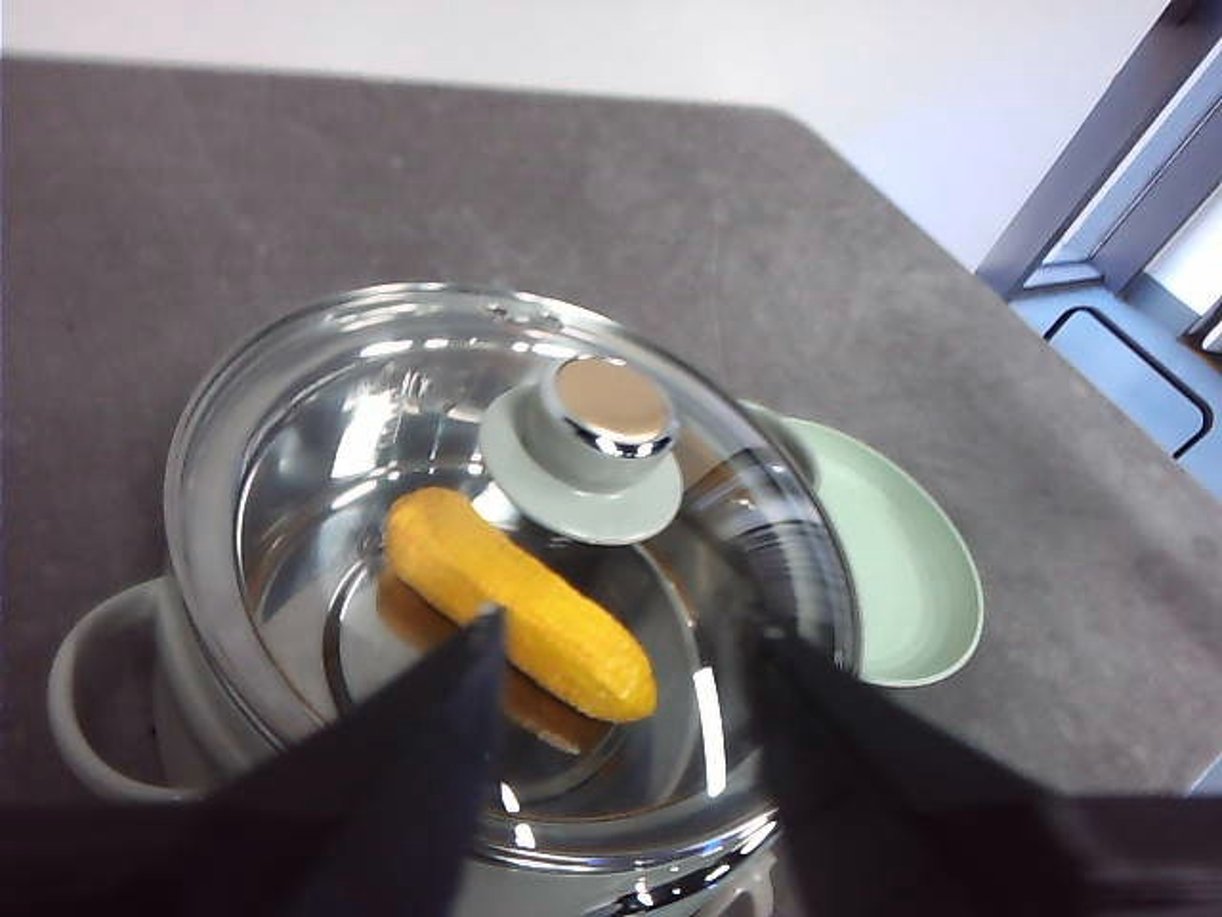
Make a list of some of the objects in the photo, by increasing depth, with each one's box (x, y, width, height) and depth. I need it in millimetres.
silver metal pot lid: [164, 283, 695, 586], 261 mm
light green plate: [783, 416, 200, 272], 559 mm

